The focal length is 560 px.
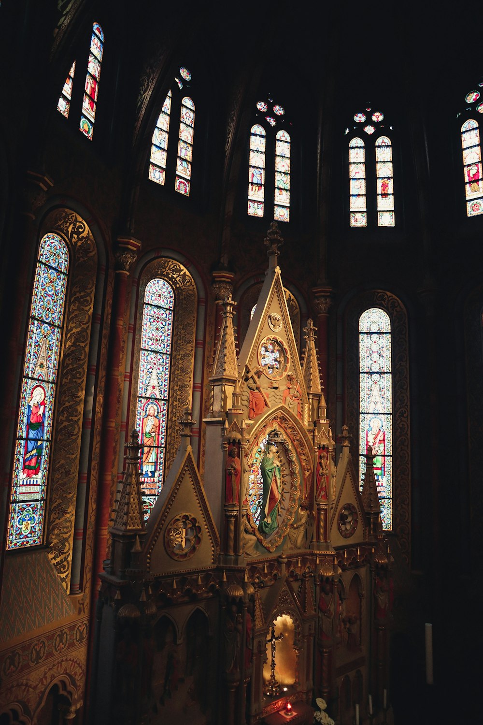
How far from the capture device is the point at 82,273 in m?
11.2

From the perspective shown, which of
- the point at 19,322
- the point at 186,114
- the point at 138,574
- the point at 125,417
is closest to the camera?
the point at 138,574

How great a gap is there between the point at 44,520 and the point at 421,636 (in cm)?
858

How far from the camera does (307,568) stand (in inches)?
368

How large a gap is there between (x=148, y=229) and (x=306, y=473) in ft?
21.2

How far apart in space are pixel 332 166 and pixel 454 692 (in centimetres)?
1303

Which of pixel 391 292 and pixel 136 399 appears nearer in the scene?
pixel 136 399

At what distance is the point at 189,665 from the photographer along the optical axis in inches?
309

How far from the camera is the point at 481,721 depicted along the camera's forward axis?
1130cm

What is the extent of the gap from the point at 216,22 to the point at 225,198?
432cm

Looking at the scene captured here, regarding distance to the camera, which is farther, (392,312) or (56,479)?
(392,312)

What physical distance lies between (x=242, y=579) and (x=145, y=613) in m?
1.66

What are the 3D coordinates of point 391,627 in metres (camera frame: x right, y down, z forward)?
(3.40, 5.99, 12.59)

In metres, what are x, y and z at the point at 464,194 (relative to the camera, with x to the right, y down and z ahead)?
(5.75, -4.33, 14.37)

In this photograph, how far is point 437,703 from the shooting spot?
39.0 ft

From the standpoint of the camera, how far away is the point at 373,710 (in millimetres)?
9766

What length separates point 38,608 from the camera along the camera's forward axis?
30.7 feet

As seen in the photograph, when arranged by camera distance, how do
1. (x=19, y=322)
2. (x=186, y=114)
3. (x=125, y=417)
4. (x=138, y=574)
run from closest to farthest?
(x=138, y=574)
(x=19, y=322)
(x=125, y=417)
(x=186, y=114)

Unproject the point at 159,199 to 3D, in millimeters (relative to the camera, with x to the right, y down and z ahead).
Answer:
(-1863, -3699, 12680)

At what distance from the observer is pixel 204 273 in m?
13.3

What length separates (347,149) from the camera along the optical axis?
15484 millimetres

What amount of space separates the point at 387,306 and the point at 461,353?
7.35ft

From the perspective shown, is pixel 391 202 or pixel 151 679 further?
pixel 391 202
